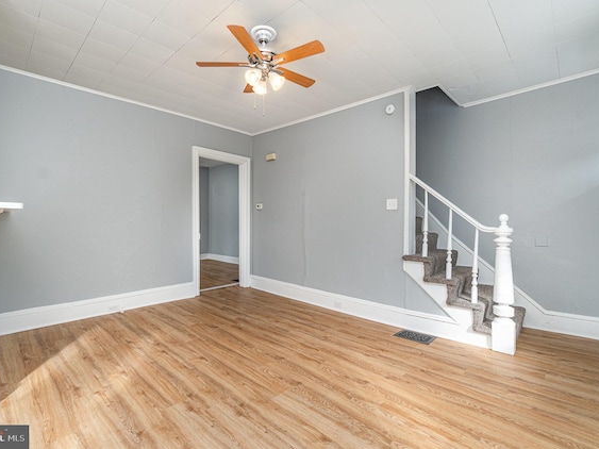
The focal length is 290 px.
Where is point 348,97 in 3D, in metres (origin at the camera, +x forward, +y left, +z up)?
(3.51, -0.59, 1.53)

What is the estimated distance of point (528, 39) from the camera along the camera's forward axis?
239 cm

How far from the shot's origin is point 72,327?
3.10 m

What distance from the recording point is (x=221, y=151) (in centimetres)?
461

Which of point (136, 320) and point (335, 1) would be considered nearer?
point (335, 1)

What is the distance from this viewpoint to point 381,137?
3.47m

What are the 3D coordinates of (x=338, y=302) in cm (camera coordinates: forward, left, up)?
(386, -52, -104)

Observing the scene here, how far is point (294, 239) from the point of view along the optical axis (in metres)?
4.44

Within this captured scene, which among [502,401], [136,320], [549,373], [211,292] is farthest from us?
[211,292]

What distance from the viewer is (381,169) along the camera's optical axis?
3478 millimetres

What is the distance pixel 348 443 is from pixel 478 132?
3740mm

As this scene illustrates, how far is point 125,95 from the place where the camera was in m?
3.52

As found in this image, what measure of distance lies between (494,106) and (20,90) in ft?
17.2

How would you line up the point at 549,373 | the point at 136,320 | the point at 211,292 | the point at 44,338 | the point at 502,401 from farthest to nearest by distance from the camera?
the point at 211,292, the point at 136,320, the point at 44,338, the point at 549,373, the point at 502,401

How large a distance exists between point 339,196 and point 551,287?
8.41ft

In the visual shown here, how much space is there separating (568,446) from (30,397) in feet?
10.6

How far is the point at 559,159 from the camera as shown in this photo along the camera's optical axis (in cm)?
315

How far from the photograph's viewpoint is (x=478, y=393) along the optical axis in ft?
6.68

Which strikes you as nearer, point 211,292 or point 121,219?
point 121,219

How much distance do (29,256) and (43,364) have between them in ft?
4.16

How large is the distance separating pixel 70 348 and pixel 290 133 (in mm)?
3679

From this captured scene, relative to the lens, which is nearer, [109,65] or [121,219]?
[109,65]

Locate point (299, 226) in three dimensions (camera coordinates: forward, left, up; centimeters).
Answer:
(437, 0, -2)
